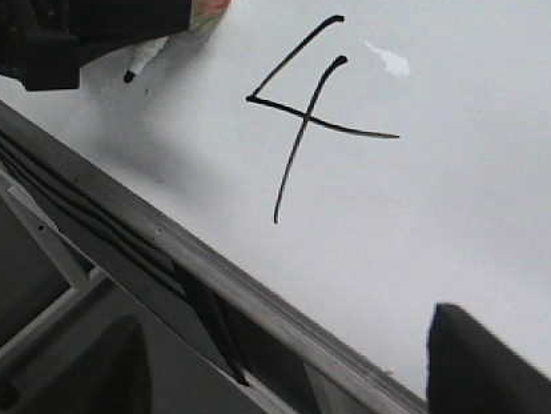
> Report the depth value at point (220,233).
The depth is 35.8 cm.
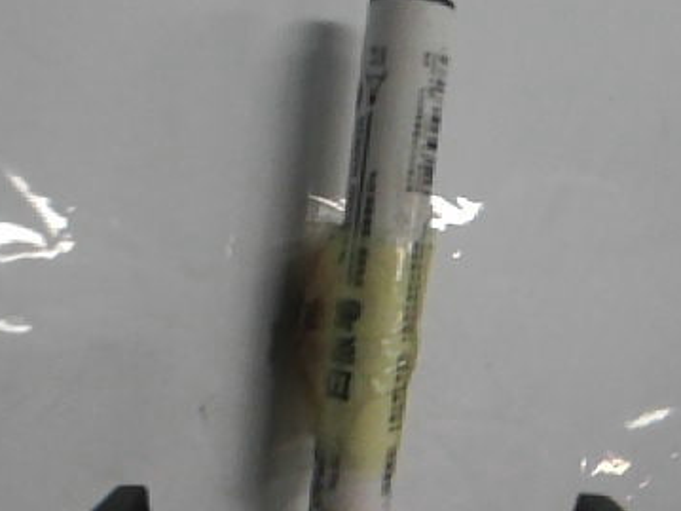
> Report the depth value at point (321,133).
The depth is 18.3 cm.
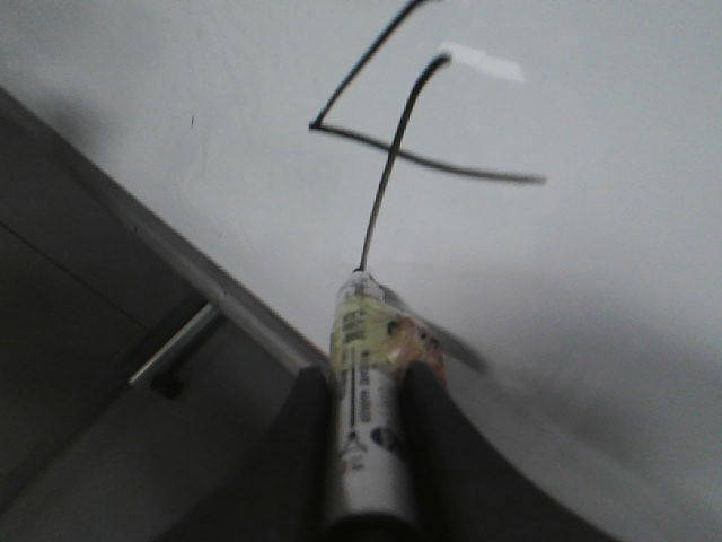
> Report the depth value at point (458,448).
The depth is 8.2 cm.
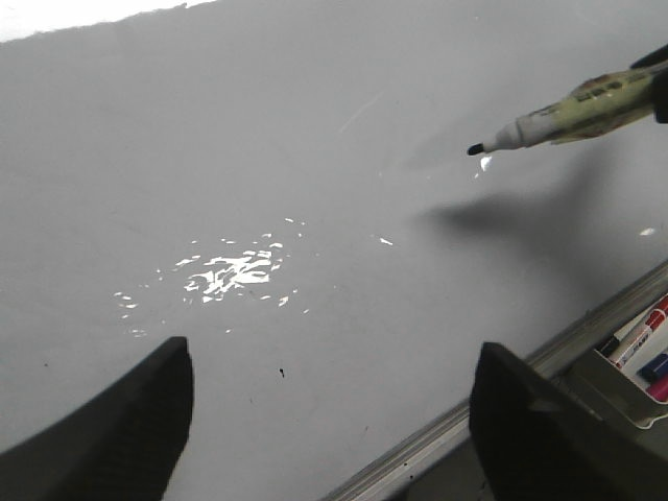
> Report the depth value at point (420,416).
The depth is 26.4 cm.
